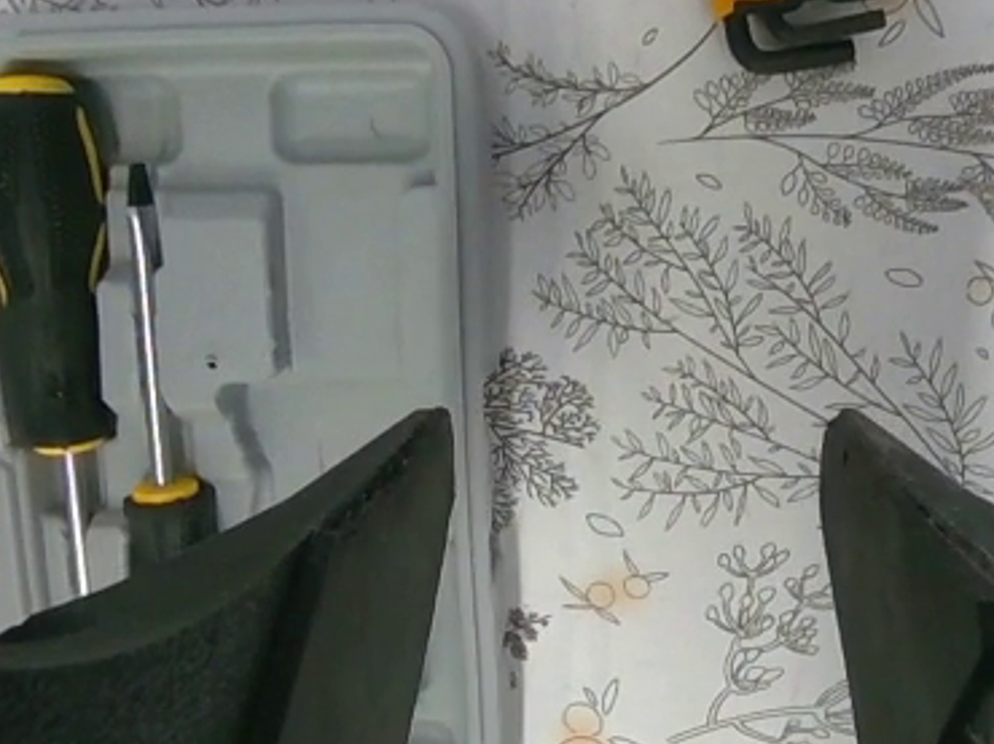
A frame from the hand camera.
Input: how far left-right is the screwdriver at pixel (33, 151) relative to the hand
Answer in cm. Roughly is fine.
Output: Left 13cm.
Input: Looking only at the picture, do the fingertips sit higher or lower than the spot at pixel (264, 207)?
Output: Lower.
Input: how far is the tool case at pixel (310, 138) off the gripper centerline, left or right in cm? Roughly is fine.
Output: Left 7cm.
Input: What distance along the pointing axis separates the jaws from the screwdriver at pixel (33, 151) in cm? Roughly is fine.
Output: 9cm.
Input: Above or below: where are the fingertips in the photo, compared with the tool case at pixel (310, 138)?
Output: Below.
